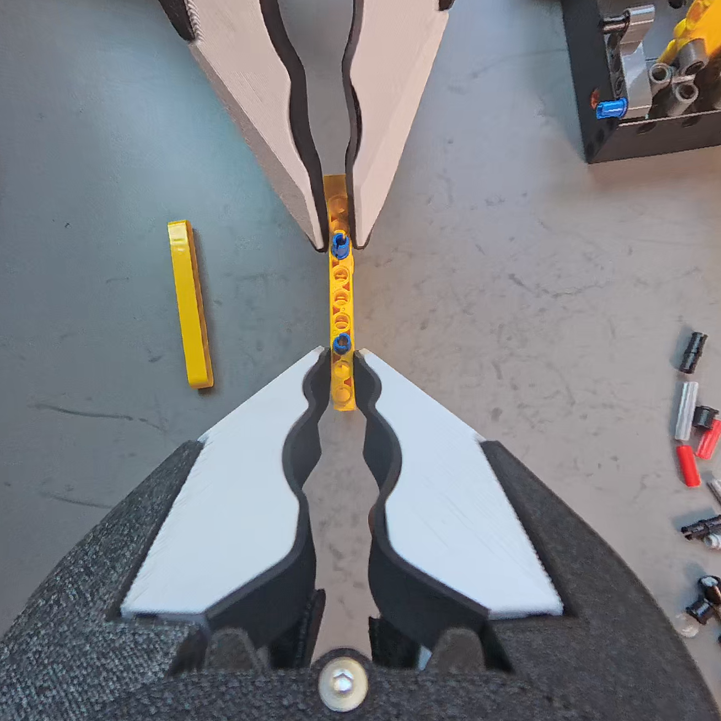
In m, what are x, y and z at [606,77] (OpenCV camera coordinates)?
(0.090, -0.103, 0.177)

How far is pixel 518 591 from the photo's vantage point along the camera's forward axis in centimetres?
6.4

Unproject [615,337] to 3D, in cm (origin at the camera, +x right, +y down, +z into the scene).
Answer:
(10.3, -0.8, 18.5)

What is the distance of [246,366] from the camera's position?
0.19 m

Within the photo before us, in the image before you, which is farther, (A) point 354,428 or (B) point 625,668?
(A) point 354,428

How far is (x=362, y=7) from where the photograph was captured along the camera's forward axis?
0.11 metres

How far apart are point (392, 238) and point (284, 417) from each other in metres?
0.12

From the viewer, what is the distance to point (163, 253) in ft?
0.64

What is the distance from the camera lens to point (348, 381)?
0.15 metres

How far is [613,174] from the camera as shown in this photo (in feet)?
0.64

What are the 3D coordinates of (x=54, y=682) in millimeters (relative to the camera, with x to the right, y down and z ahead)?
(-38, 40, 51)

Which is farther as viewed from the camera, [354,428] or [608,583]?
[354,428]

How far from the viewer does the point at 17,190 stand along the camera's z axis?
0.20 metres

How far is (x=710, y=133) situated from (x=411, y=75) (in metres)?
0.14

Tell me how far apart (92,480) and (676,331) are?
0.25m

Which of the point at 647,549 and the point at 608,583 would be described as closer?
the point at 608,583

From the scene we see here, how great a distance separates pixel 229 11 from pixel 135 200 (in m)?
0.11

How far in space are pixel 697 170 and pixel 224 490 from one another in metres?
0.22

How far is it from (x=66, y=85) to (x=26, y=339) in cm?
11.6

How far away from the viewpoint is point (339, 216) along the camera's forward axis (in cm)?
15.5

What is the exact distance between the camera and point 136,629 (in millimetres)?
57
